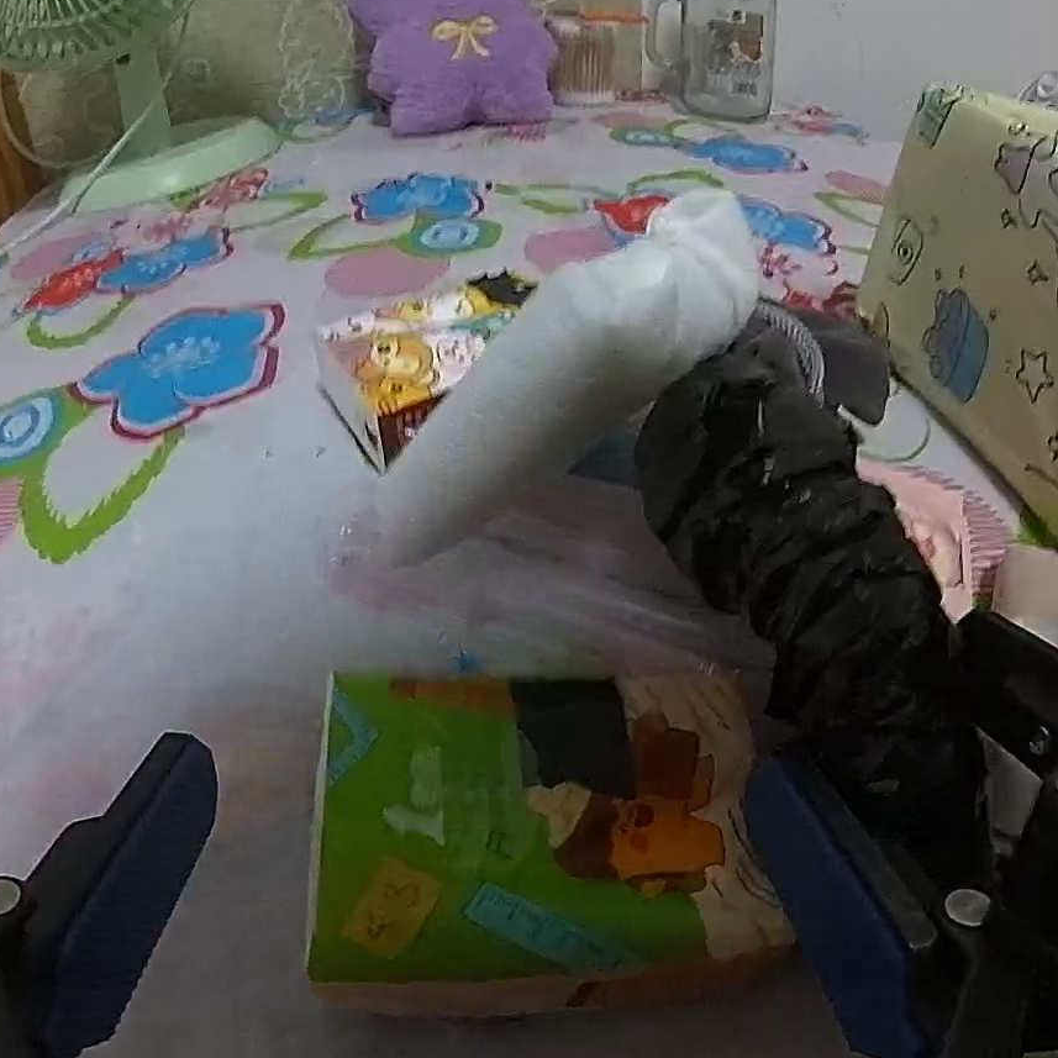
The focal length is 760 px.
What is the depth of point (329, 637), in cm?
16.5
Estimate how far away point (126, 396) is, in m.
0.247
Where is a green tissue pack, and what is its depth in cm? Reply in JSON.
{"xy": [542, 849], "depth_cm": 9.9}
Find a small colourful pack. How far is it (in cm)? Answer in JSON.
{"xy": [406, 380], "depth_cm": 19.5}
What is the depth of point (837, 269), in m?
0.290
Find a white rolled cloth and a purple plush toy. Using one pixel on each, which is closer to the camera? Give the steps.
White rolled cloth: pixel (579, 368), depth ≈ 11.5 cm
Purple plush toy: pixel (449, 22), depth ≈ 44.3 cm
Depths: 11.5 < 44.3
Closer to the camera: white rolled cloth
